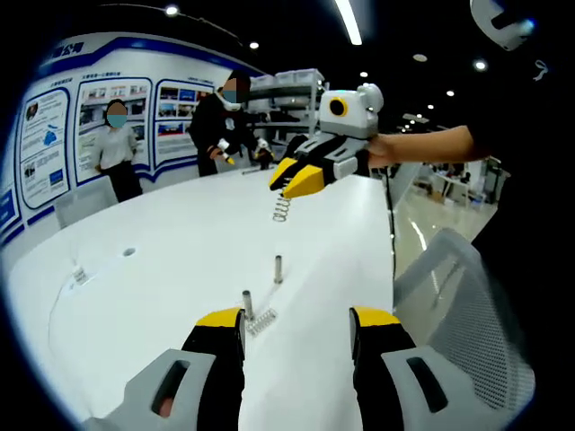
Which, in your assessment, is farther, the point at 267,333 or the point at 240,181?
the point at 240,181

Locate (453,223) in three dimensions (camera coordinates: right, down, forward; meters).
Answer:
(2.877, 0.053, 2.536)

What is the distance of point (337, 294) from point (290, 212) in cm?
40.4

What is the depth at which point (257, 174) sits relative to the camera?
1331 mm

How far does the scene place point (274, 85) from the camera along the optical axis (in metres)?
2.14

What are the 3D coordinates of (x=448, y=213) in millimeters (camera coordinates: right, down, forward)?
(3196, -143, 2958)

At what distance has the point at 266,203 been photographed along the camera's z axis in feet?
2.47

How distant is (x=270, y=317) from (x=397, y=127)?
5689 mm

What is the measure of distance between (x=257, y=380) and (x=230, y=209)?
23.07 inches

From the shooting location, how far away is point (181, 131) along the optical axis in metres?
1.95

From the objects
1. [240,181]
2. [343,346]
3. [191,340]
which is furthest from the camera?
[240,181]

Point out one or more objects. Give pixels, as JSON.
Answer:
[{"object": "grey mesh chair", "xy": [467, 296]}]

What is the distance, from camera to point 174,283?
0.31 metres

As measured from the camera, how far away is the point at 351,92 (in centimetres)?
19.7

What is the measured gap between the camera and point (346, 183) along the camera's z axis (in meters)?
1.24

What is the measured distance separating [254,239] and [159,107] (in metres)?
2.26

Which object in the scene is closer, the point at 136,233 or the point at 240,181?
the point at 136,233

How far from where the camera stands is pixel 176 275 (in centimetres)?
32.6
